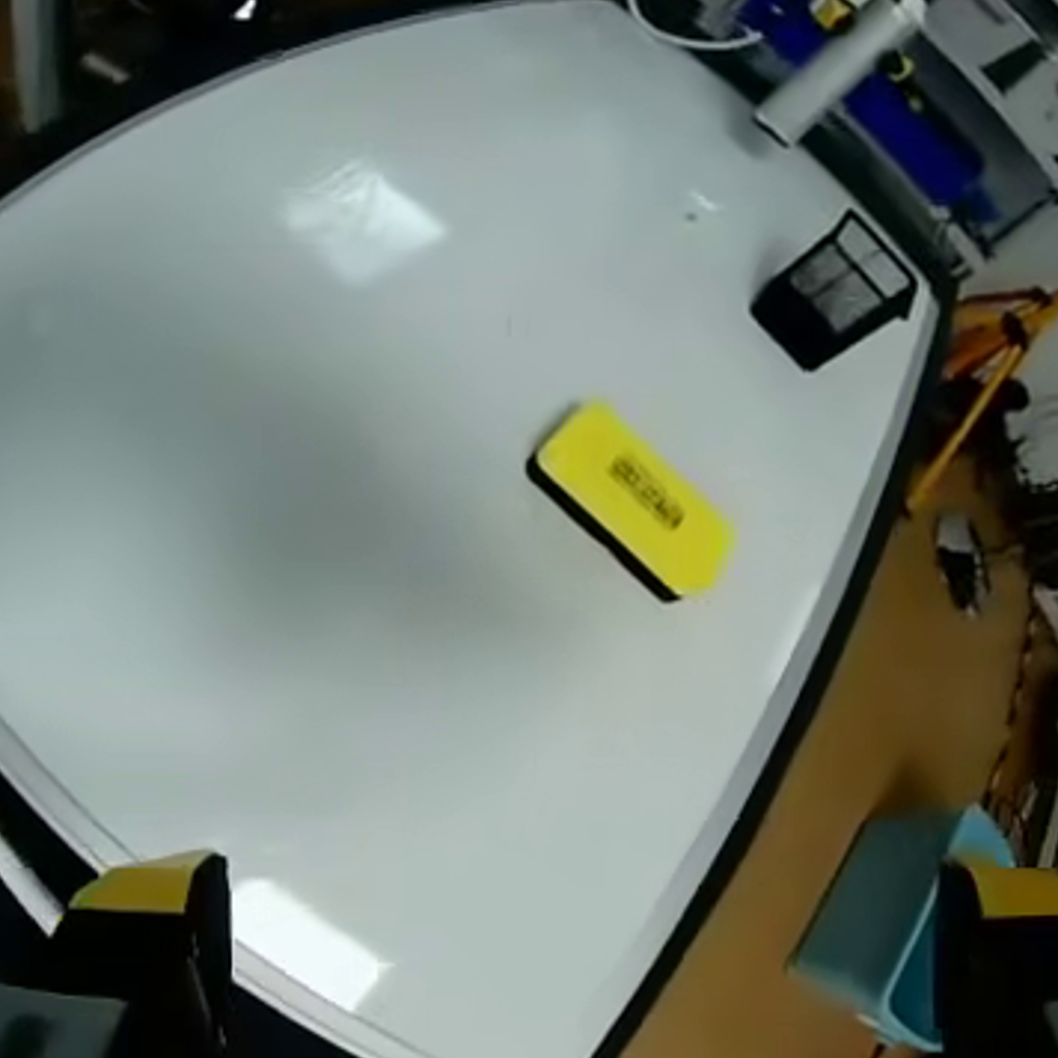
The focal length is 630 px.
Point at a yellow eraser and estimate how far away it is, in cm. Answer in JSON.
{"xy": [598, 465], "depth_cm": 30.6}
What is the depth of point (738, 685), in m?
0.347
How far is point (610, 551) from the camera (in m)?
0.327
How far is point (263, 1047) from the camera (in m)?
0.195
